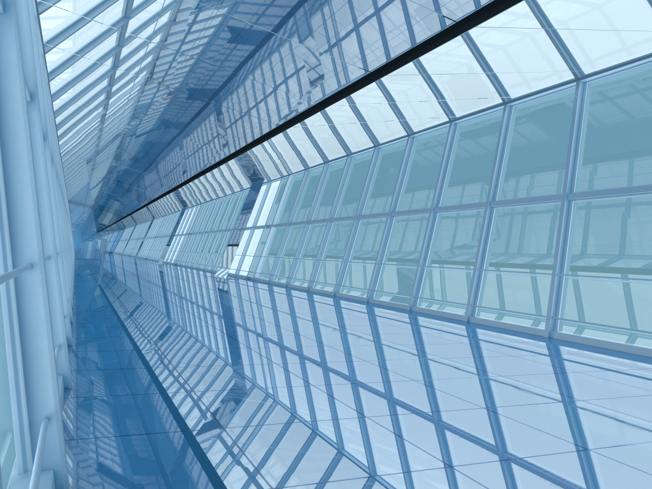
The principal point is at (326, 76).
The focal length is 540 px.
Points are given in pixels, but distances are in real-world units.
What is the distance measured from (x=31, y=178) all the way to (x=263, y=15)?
4.42m

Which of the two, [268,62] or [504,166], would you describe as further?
[504,166]

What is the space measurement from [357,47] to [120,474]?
5.19 m

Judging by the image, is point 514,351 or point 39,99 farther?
point 514,351

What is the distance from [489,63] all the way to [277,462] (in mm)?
6129

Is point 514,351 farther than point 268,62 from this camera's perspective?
No

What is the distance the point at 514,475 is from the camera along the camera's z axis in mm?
2811

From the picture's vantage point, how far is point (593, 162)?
51.0 meters

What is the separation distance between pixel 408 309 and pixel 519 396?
7812mm

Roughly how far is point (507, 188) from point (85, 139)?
1507 inches

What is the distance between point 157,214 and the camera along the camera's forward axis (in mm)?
50104

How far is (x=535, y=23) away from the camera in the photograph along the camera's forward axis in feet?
20.4

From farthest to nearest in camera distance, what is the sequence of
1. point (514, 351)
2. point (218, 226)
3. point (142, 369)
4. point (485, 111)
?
point (218, 226)
point (485, 111)
point (514, 351)
point (142, 369)

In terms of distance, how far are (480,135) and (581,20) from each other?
142 feet

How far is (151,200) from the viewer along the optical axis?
29.6 metres

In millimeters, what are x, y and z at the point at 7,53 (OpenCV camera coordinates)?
(-1639, -117, 2778)

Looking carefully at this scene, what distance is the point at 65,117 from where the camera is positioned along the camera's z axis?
15016mm

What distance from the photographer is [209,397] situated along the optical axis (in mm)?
4046

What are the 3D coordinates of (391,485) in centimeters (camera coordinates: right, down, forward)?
(32, 199, 262)

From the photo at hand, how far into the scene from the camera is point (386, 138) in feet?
50.7

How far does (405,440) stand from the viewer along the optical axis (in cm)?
329

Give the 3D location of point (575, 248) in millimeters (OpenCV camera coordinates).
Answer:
(21938, 15093, 47444)

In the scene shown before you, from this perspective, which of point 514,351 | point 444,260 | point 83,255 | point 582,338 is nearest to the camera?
point 514,351
